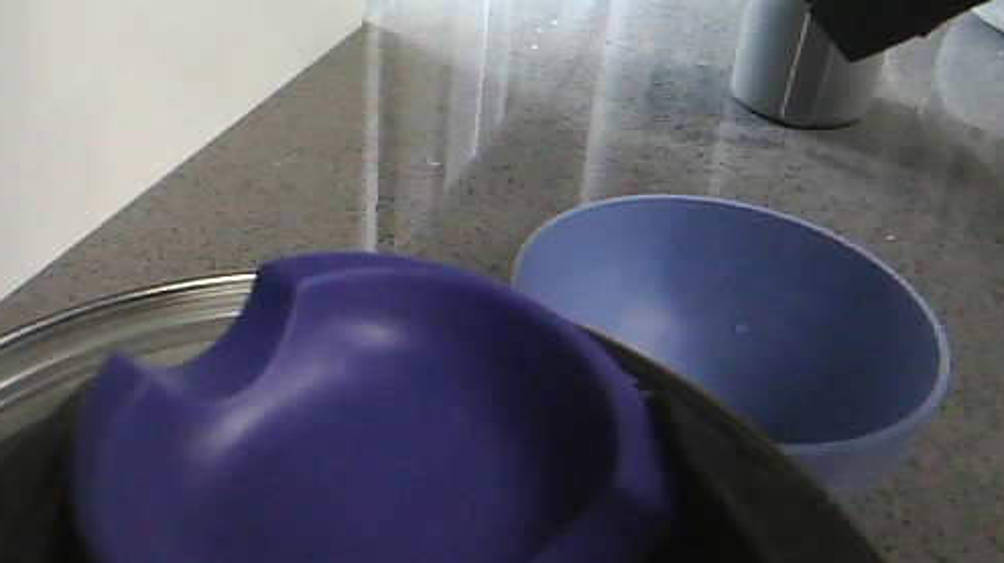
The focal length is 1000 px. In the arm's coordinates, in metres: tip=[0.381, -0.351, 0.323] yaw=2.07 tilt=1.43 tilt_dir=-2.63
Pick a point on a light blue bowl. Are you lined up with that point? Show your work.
Light blue bowl: pixel (769, 311)
Where the gripper would land if lowered vertically: (375, 455)
Offset right in the picture ≈ 0.166 m
Offset up in the picture ≈ 0.261 m
Picture right, in the arm's axes = (cos(yaw), sin(yaw)) = (cos(2.07), sin(2.07)) = (-0.479, 0.878)
Picture up, in the arm's axes = (-sin(yaw), cos(yaw)) = (-0.878, -0.479)
Move = offset right × picture right + offset up × picture up = 0.166 × (-0.479, 0.878) + 0.261 × (-0.878, -0.479) = (-0.309, 0.021) m
Target = tip + move = (0.381, -0.351) + (-0.309, 0.021) = (0.072, -0.330) m
Length of the move = √((-0.309)² + 0.021²) = 0.310 m
Lined up (within 0.02 m)? 0.310 ≥ 0.02, so no
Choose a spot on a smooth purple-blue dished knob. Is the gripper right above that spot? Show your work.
Smooth purple-blue dished knob: pixel (393, 494)
Where the gripper would land if lowered vertically: (375, 455)
Offset right in the picture ≈ 0.002 m
Offset up in the picture ≈ -0.015 m
Picture right, in the arm's axes = (cos(yaw), sin(yaw)) = (cos(2.07), sin(2.07)) = (-0.479, 0.878)
Picture up, in the arm's axes = (-sin(yaw), cos(yaw)) = (-0.878, -0.479)
Move = offset right × picture right + offset up × picture up = 0.002 × (-0.479, 0.878) + (-0.015) × (-0.878, -0.479) = (0.012, 0.009) m
Target = tip + move = (0.381, -0.351) + (0.012, 0.009) = (0.393, -0.342) m
Length of the move = √(0.012² + 0.009²) = 0.015 m
Lined up (within 0.02 m)? 0.015 < 0.02, so yes
